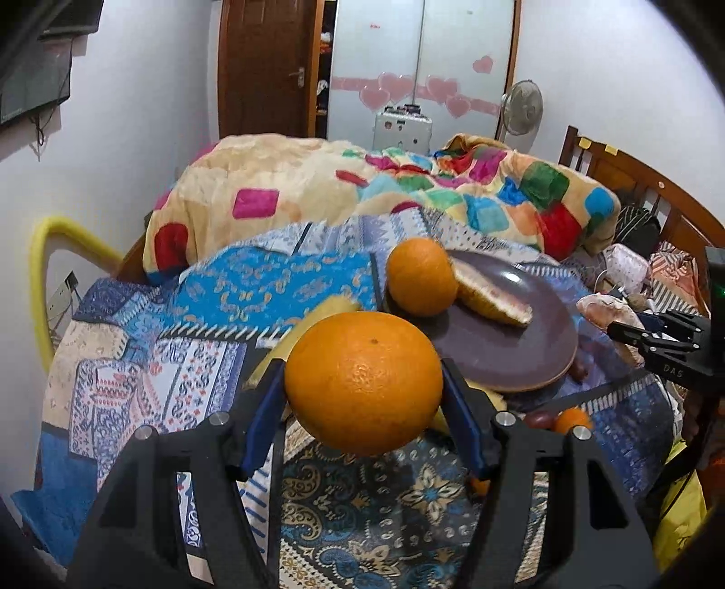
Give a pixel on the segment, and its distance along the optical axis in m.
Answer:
(492, 301), 0.233 m

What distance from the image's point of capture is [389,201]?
1.608ft

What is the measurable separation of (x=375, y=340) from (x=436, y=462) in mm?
110

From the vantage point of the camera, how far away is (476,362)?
0.672 feet

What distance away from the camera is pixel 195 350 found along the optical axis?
203 mm

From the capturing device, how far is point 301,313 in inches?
9.70

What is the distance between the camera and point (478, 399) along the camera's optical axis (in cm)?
8.3

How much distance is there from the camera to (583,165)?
112.8cm

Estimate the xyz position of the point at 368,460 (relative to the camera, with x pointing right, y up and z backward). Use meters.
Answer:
(0.003, -0.103, -0.150)

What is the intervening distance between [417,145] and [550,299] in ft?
5.293

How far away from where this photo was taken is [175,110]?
1.336 m

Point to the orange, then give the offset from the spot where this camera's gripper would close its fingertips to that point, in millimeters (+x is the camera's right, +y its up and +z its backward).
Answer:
[422,277], offset (44, 46, -78)

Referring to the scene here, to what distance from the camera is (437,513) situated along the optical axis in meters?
0.120

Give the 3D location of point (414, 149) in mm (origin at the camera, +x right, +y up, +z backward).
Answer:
(323, 907, -1579)

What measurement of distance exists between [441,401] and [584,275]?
813 millimetres

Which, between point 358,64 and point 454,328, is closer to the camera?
point 454,328

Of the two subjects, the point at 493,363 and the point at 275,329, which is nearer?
the point at 493,363

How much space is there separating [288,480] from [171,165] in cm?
212.8

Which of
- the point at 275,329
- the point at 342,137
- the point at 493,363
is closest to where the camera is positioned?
the point at 493,363
